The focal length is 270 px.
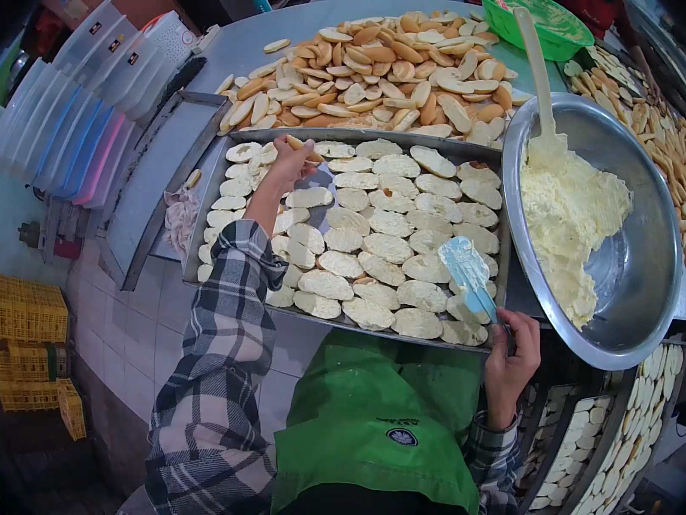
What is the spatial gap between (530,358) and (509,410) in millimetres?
71

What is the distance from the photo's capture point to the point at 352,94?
508 mm

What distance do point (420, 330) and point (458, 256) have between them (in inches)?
6.93

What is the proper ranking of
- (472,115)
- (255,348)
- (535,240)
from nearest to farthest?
1. (255,348)
2. (535,240)
3. (472,115)

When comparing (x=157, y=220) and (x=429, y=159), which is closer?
(x=429, y=159)

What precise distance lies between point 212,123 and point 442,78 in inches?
23.00

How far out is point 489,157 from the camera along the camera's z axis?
1.392 ft

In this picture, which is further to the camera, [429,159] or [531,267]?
[429,159]

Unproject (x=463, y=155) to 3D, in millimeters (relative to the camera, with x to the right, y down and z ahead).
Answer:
(227, -196, 438)

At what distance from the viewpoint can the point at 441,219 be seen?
1.424ft

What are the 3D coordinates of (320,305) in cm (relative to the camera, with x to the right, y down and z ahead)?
(-3.8, 8.1, 44.6)

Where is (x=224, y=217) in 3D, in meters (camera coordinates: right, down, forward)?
(-0.254, -0.087, 0.523)

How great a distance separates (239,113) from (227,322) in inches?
21.95

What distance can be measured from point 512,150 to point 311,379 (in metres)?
0.502

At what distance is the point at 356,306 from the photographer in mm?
437

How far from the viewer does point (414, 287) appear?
1.367ft

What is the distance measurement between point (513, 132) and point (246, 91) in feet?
2.168

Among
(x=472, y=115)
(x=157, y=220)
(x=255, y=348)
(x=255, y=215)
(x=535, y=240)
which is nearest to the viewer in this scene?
(x=255, y=348)

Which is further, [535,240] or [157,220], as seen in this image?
[157,220]

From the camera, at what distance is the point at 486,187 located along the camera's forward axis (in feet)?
1.404

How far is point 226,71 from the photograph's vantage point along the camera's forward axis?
27.62 inches

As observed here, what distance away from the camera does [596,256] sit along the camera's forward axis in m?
0.361

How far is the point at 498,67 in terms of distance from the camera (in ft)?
1.531
